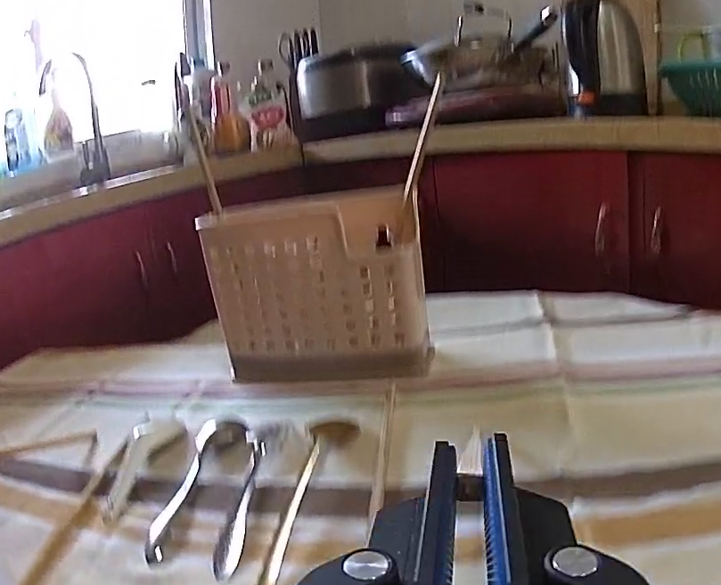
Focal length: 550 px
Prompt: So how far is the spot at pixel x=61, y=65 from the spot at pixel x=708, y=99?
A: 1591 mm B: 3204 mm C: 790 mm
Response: A

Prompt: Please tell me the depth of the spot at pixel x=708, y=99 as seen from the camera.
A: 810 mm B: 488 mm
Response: A

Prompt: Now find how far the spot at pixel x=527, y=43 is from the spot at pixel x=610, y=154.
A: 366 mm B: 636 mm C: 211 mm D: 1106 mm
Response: A

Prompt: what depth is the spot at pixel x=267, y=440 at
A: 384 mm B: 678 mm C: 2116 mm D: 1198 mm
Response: A

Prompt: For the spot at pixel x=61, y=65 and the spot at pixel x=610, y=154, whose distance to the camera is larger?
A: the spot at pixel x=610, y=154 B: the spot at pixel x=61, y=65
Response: B

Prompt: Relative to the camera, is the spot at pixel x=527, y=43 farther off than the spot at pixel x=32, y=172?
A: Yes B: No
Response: B

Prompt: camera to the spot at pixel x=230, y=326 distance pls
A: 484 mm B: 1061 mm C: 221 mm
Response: A

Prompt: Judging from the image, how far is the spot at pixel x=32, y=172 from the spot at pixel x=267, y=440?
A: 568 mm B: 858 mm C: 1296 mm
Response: C

